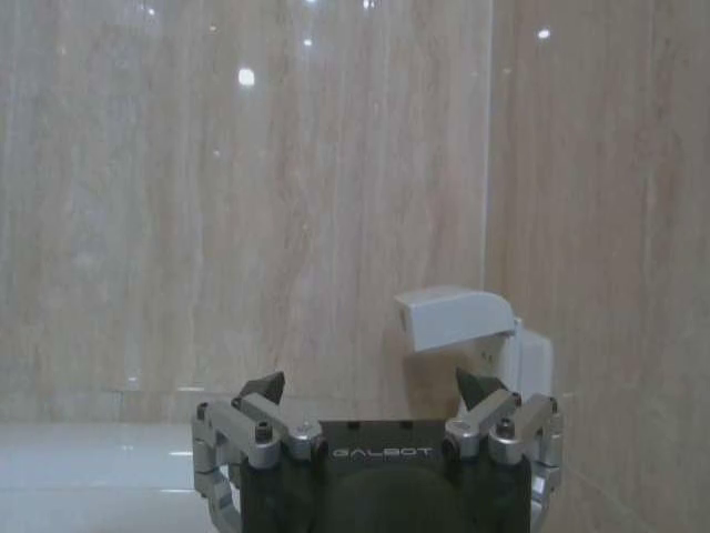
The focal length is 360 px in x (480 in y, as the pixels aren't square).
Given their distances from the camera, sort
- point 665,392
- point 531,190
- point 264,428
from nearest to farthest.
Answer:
1. point 264,428
2. point 665,392
3. point 531,190

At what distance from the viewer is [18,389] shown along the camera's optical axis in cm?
42.0

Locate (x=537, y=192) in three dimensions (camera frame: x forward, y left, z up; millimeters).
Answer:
(377, -191, 63)

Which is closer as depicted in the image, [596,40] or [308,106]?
[596,40]

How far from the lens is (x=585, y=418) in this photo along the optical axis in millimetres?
304

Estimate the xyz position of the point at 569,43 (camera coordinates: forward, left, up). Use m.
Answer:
(0.333, -0.200, 0.161)

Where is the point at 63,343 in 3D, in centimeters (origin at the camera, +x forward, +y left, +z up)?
(43.3, 36.0, -6.6)

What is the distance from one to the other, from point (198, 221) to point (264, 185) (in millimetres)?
92

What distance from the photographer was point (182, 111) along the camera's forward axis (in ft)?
1.522

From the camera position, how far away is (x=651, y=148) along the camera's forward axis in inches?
9.87

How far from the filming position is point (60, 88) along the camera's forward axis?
454mm

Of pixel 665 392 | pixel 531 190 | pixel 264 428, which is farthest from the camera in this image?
pixel 531 190

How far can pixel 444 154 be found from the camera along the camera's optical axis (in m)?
0.493

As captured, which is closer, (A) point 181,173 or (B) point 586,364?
(B) point 586,364

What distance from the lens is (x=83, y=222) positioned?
44.8cm

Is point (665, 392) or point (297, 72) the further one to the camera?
point (297, 72)

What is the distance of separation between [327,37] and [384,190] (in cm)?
17.3

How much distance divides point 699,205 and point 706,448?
0.362 feet

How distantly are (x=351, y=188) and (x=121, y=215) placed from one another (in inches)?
11.67

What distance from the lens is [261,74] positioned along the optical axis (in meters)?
0.473

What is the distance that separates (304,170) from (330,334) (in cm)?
16.8

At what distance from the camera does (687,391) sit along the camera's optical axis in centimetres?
22.3

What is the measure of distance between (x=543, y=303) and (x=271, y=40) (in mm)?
414
